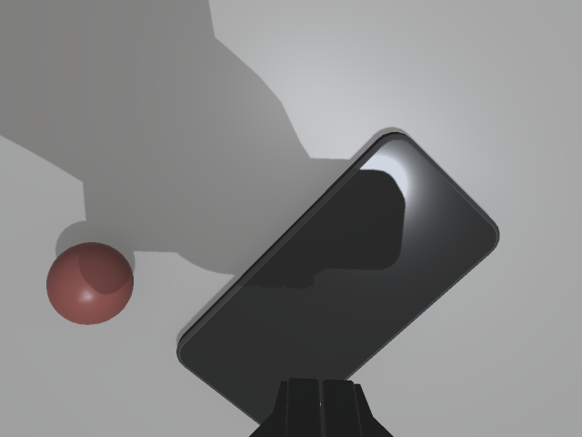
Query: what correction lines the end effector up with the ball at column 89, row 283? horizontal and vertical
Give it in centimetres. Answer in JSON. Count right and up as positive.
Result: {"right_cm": -8.6, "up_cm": 2.1}
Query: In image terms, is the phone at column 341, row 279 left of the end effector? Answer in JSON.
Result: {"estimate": false}
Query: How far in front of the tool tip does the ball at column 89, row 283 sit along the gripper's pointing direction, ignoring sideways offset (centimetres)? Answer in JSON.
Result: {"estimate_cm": 4.3}
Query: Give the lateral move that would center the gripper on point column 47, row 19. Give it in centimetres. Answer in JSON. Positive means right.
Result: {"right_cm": -10.2}
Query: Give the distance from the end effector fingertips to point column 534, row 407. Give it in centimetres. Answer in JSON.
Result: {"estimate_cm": 14.4}
